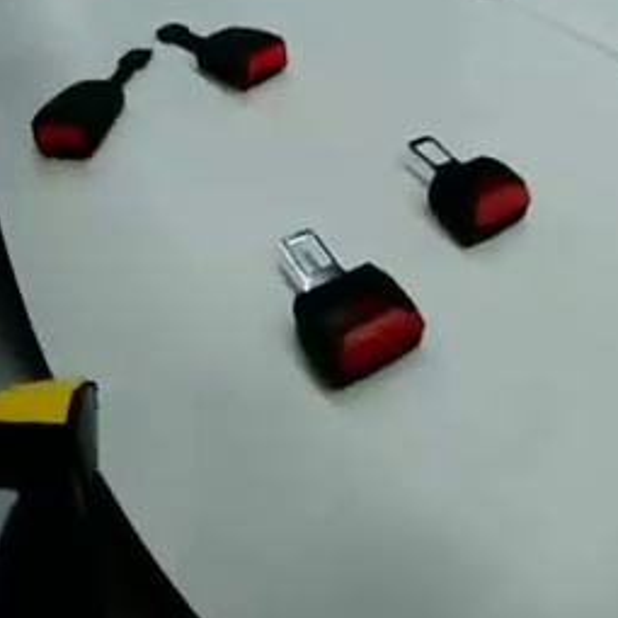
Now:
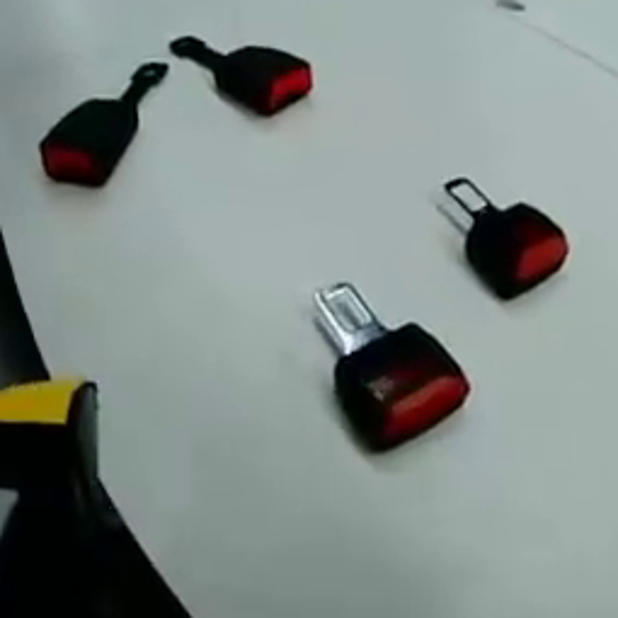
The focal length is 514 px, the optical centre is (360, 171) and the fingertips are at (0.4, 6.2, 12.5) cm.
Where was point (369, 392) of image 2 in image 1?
[325, 326]
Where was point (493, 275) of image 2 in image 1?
[454, 222]
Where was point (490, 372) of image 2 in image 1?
[449, 313]
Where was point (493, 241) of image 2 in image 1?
[453, 190]
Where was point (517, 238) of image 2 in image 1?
[477, 187]
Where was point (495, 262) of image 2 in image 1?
[456, 211]
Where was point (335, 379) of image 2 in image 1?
[295, 317]
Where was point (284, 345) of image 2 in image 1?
[255, 299]
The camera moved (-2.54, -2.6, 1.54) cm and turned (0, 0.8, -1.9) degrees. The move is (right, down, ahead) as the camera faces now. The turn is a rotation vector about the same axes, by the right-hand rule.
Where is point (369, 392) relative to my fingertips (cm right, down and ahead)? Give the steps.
Same point in image 1: (325, 326)
Lens distortion: too large to triangulate
Depth ~ 20.9 cm
Right of the camera ~ 0.4 cm
Down from the camera ~ 9.6 cm
From the fingertips = (right, down, depth) - fingertips = (0.4, 9.6, 20.9) - (0.4, 6.2, 12.5) = (0.0, 3.4, 8.4) cm
Would closing now pinch that exact spot? no
